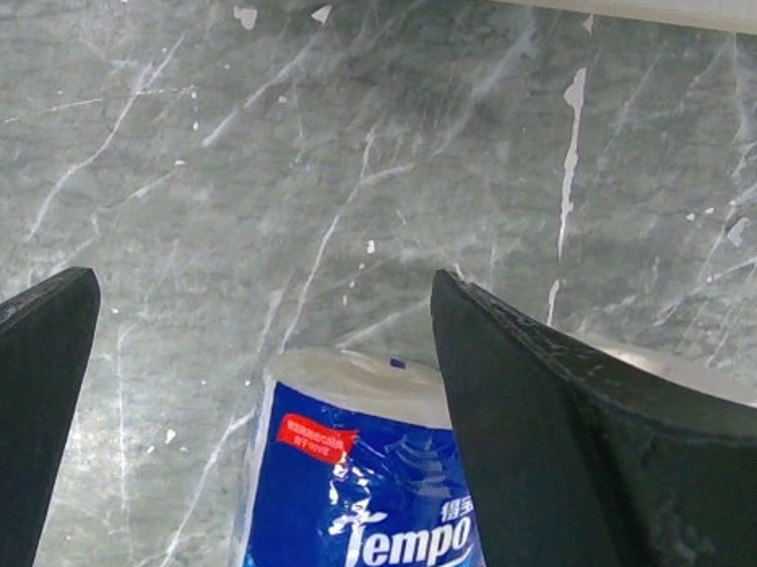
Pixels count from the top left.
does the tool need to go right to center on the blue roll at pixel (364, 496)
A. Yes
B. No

A

